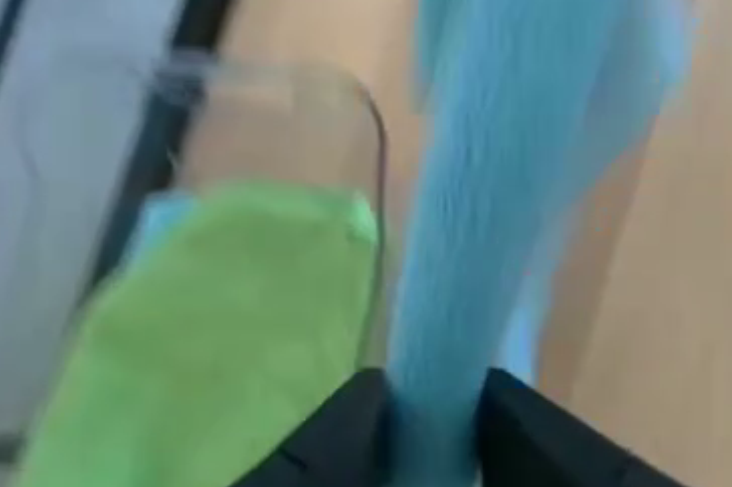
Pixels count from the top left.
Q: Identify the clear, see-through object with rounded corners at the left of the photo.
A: A transparent plastic container
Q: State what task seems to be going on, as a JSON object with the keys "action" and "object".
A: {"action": "picking up or moving", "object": "cloth"}
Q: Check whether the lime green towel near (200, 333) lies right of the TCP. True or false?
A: false
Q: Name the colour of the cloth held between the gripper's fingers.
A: Light blue
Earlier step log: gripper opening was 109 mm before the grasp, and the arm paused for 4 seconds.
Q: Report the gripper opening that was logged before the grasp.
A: The gripper opening logged before the grasp was 109 mm.
